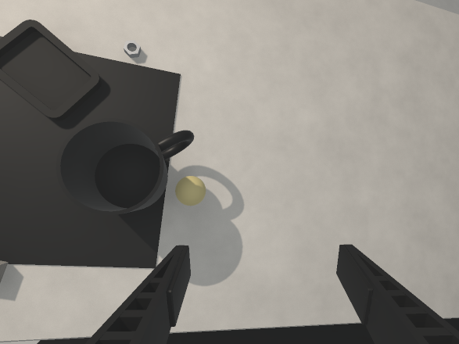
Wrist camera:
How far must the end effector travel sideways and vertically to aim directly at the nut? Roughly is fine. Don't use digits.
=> Left one hundred forty-two millimetres, up one hundred thirty-eight millimetres
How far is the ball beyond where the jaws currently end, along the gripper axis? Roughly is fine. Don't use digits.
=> One hundred forty-eight millimetres
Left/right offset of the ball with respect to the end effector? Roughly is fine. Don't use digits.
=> Left sixty-eight millimetres
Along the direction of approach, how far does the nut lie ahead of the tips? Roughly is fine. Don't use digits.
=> Two hundred twenty-two millimetres
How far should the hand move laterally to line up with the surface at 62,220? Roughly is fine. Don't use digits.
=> Left two hundred one millimetres
